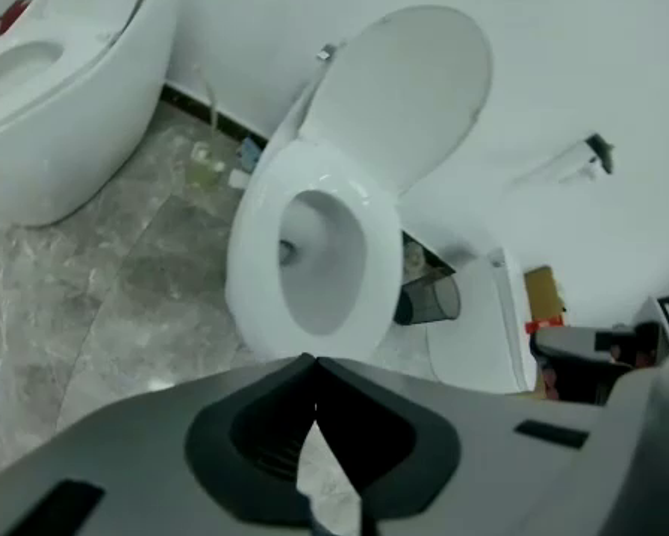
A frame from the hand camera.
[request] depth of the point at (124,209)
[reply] 20.0 inches
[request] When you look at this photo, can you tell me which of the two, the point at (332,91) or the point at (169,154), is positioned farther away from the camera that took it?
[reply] The point at (169,154)
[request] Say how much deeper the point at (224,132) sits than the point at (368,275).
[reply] 12.7 inches
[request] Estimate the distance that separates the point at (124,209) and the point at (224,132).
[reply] 21.4 inches
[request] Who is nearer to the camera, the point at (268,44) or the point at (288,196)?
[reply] The point at (288,196)
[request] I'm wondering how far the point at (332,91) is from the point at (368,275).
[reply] 16.0 inches
